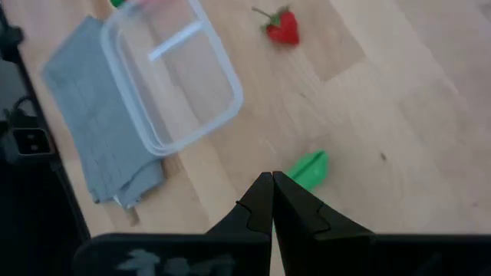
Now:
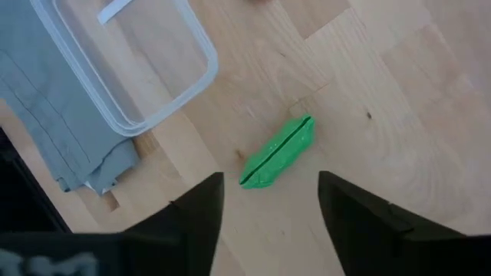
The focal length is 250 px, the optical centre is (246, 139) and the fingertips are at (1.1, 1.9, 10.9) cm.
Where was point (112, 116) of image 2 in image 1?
[147, 138]
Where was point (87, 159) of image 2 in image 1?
[119, 174]
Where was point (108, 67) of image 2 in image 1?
[150, 97]
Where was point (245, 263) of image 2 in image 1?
out of view
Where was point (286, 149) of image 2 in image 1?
[300, 181]
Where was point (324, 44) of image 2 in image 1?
[341, 89]
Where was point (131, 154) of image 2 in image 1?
[157, 174]
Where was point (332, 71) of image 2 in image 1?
[348, 113]
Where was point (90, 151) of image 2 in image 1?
[123, 167]
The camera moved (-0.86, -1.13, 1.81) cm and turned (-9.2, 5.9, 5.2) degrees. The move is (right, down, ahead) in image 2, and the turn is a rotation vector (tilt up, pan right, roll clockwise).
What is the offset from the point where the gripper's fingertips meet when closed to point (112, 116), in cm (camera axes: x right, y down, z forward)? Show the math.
Match in image 1: (147, 138)
Lens distortion: small
With the camera's turn undone = (147, 138) rotated by (9.2, -5.9, -5.2) degrees = (113, 107)
Shift in y = 107 - 116 = -9 px, too small to triangulate
Depth ≈ 22.7 cm
Right of the camera = (x - centre x) * depth / focal length = (112 - 246) * 22.7 / 250 = -12.2 cm
Down from the camera = (y - centre y) * depth / focal length = (116 - 139) * 22.7 / 250 = -2.1 cm
Offset = (right, down, depth) - fingertips = (-12.2, -2.1, 22.7) - (1.1, 1.9, 10.9) = (-13.3, -4.0, 11.8) cm
If I closed now, would that point be between the fingertips? no
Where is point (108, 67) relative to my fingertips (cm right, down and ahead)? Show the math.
Match in image 1: (150, 97)
Lens distortion: small
With the camera's turn undone = (150, 97) rotated by (9.2, -5.9, -5.2) degrees = (109, 62)
Shift in y = 62 - 67 = -5 px, too small to triangulate
Depth ≈ 27.7 cm
Right of the camera ≈ -15.5 cm
Down from the camera ≈ -8.1 cm
Offset = (right, down, depth) - fingertips = (-15.5, -8.1, 27.7) - (1.1, 1.9, 10.9) = (-16.6, -10.0, 16.8) cm
If I closed now, would that point be between the fingertips? no
